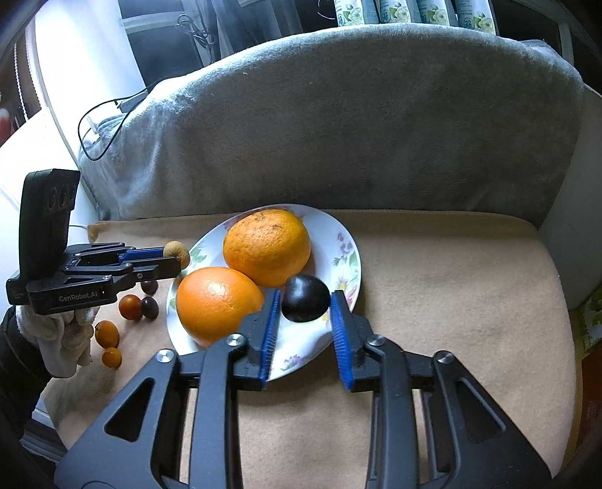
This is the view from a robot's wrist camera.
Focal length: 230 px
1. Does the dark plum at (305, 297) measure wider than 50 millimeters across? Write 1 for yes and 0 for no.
0
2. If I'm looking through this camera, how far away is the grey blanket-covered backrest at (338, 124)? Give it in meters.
0.170
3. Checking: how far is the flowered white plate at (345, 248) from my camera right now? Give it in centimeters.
18.6
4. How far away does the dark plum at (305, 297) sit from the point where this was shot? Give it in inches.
4.5
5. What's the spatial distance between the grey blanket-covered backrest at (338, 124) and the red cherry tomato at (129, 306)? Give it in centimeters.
29.2
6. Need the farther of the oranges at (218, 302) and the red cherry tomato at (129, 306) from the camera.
red cherry tomato
